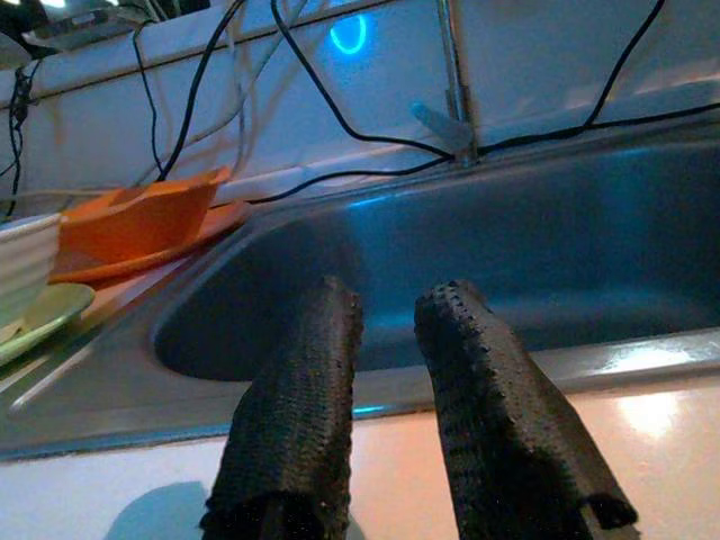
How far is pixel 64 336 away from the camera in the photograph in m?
0.259

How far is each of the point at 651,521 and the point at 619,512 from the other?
0.051 meters

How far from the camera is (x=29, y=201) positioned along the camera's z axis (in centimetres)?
63.4

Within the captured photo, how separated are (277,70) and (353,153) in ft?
0.441

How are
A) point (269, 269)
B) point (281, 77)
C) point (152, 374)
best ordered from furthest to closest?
point (281, 77)
point (269, 269)
point (152, 374)

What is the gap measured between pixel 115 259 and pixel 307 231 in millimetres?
188

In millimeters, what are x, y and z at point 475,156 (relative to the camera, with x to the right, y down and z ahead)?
(131, -120, 505)

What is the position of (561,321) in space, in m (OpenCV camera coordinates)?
(0.215, 0.062, 0.471)

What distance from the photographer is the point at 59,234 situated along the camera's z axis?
0.931ft

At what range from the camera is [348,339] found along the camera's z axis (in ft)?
0.253

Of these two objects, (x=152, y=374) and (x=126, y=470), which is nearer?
(x=126, y=470)

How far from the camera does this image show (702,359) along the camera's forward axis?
12.6cm

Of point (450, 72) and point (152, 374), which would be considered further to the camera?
point (450, 72)

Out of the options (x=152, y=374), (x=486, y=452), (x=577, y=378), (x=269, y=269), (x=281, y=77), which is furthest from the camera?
(x=281, y=77)

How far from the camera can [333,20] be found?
507 mm

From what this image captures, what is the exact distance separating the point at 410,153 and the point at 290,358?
1.664ft

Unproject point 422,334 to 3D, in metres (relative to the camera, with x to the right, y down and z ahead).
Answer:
(0.014, 0.016, 0.099)

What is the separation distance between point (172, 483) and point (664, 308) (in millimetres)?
471

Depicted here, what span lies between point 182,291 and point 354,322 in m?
0.264

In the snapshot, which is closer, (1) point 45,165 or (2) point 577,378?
(2) point 577,378

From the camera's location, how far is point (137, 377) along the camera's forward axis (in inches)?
7.80

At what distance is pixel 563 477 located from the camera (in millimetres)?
56

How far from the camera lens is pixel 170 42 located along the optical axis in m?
0.527
